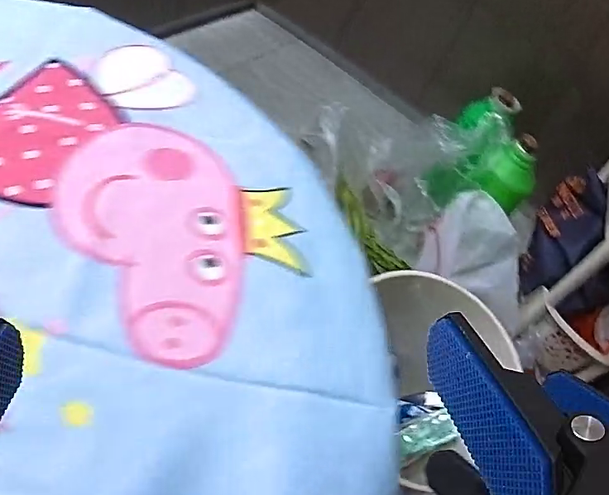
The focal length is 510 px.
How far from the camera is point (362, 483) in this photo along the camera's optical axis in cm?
22.7

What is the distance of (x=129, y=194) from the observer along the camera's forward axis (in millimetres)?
272

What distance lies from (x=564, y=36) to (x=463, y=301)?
923 millimetres

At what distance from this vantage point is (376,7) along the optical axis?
1.281 m

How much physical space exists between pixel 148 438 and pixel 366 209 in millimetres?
916

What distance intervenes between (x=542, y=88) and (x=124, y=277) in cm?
120.5

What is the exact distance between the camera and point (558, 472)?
0.236ft

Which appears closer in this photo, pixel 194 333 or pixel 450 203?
pixel 194 333

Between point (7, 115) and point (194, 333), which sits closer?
point (194, 333)

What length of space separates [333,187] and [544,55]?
63.4 centimetres

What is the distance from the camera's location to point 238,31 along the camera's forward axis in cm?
141.1

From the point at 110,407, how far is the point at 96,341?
0.033 m

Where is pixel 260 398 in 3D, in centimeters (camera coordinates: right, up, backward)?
(-1.9, -7.2, -23.4)

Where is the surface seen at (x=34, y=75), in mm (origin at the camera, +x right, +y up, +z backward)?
(-182, 114, -296)

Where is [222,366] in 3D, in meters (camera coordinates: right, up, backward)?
(-0.038, -0.057, -0.237)

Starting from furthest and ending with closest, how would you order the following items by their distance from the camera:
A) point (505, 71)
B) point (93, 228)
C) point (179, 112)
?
1. point (505, 71)
2. point (179, 112)
3. point (93, 228)

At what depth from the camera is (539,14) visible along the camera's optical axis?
3.410ft

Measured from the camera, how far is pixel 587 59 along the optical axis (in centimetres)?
103.0

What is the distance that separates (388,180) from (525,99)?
0.480 meters

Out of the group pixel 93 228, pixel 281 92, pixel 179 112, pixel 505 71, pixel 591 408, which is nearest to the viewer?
pixel 591 408

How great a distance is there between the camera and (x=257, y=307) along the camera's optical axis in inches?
10.29

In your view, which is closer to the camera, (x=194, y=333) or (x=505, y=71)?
(x=194, y=333)

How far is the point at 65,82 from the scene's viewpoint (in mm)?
302
